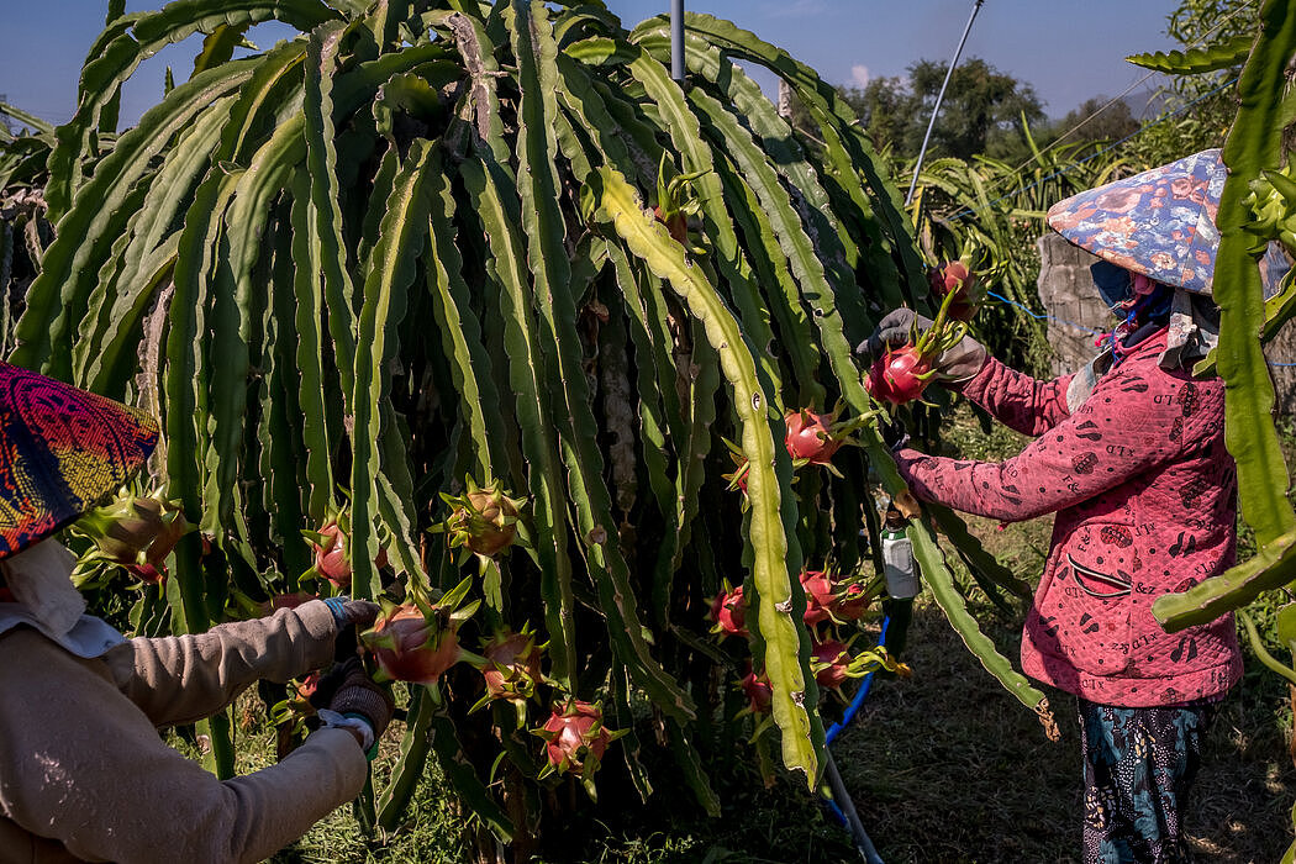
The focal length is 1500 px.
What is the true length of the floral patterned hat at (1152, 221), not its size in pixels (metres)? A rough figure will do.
0.3

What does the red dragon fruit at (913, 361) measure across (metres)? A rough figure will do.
0.1

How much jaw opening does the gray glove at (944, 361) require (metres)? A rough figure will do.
0.1

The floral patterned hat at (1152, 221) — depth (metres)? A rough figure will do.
3.0

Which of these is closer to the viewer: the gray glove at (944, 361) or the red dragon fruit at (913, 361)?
red dragon fruit

